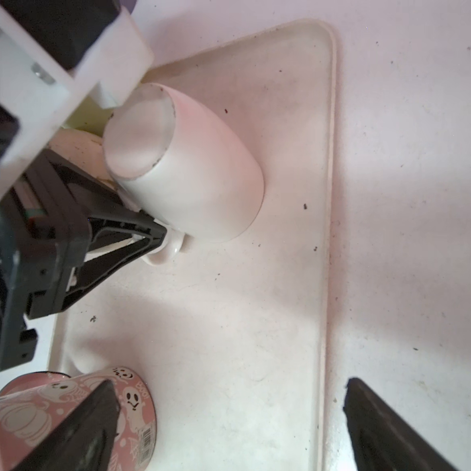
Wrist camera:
Rotate this image 180 degrees: would the pink ghost-print mug at (44, 416) then appear higher than the white mug at (190, 167)? Answer: Yes.
If this shot were printed on clear film and looked at from the front, would the white mug at (190, 167) appear on the right or left of the pink ghost-print mug at (44, 416)? Answer: Right.
If a horizontal line swept down the image from its top edge, which would it touch first, the white mug at (190, 167) or the pink ghost-print mug at (44, 416)? Answer: The white mug.
To get the pink ghost-print mug at (44, 416) out of the picture by the longest sideways route, do I slide it left or right? Answer: Right.
